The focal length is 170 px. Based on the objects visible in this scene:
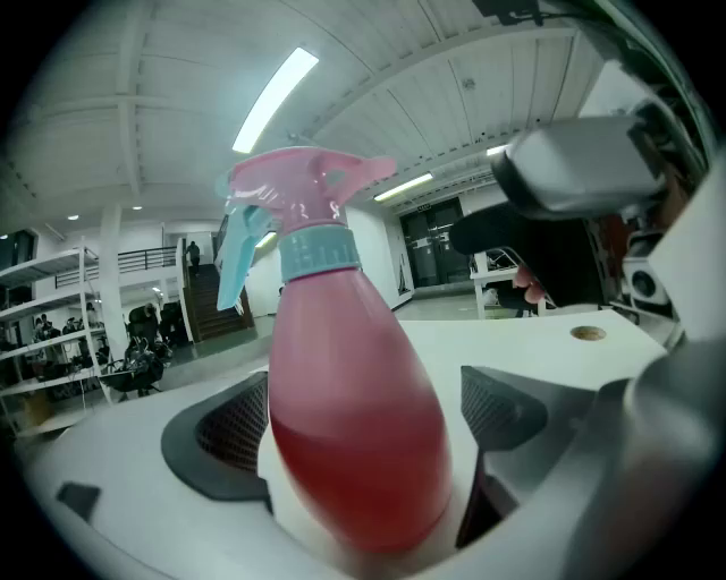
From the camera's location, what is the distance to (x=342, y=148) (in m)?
2.063
